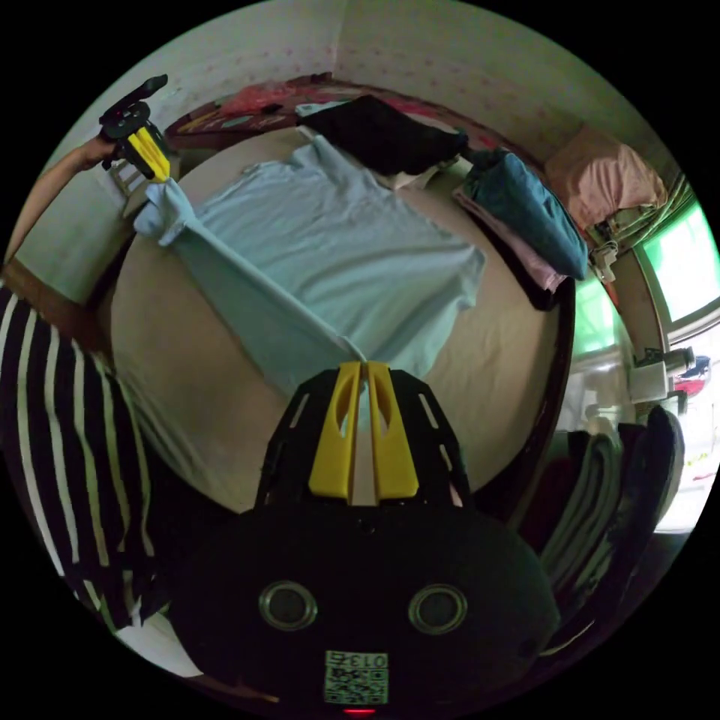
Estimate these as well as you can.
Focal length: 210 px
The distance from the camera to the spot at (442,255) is 29.9 cm.
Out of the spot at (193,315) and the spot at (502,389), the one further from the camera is the spot at (502,389).
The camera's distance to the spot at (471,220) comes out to 33.2 cm.
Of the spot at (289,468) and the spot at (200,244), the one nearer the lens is the spot at (289,468).
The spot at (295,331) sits 24.2 cm from the camera.
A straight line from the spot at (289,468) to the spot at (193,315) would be 29.0 cm long.
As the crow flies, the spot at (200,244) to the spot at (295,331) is 23.9 cm.
